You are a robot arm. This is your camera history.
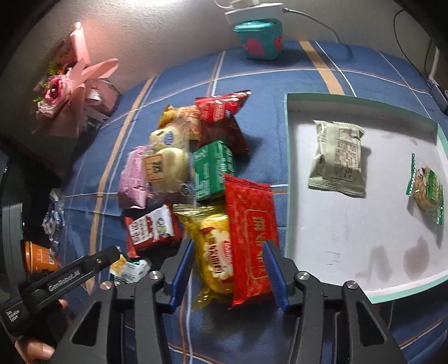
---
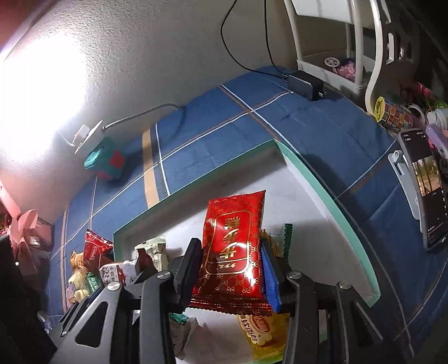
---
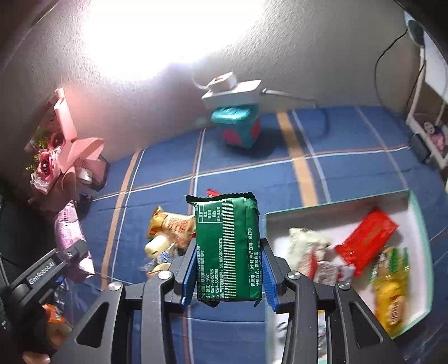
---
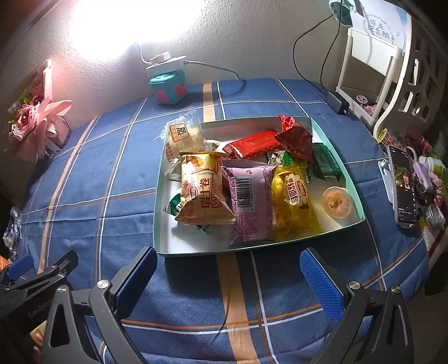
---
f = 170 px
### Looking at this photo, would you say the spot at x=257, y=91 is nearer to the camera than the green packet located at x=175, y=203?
No.

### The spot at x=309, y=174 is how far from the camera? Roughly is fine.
24cm, roughly.

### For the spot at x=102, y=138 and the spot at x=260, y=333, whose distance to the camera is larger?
The spot at x=102, y=138 sits farther back.

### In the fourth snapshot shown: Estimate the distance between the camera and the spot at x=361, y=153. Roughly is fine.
The camera is 29cm from the spot at x=361, y=153.

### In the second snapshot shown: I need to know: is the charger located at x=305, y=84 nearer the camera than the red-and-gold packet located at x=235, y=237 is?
No.

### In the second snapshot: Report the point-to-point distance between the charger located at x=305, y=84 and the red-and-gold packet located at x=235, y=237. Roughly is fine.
The distance is about 31cm.

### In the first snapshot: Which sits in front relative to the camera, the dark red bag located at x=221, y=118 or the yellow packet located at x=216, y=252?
The yellow packet sits closer.

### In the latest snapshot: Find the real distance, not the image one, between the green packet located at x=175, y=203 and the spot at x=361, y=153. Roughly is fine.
Estimated: 39cm.

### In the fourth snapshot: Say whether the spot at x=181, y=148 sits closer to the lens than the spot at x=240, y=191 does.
No.

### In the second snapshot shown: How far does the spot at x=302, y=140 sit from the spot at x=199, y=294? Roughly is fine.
It comes to 24cm.

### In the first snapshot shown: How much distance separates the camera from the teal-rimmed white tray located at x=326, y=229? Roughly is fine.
Around 15cm.

